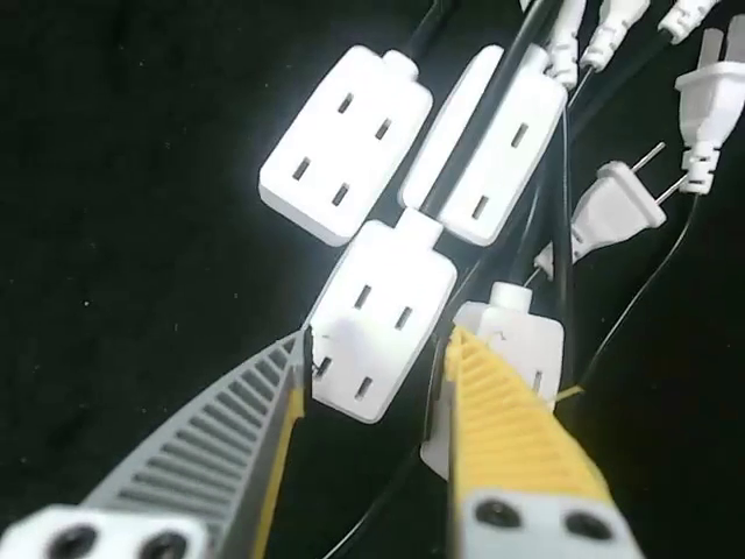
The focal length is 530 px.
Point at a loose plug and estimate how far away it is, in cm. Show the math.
Pixel: (616, 204)
Endpoints: (605, 164), (634, 234)
Size in the image = √((634 - 605)² + (234 - 164)²) = 76 px
Real size ≈ 2.4 cm
Distance = focal length × real size / size in the image = 530 × 2.4 / 76 = 16.7 cm
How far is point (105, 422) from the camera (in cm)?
15.1
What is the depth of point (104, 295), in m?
0.15
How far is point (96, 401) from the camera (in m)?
0.15
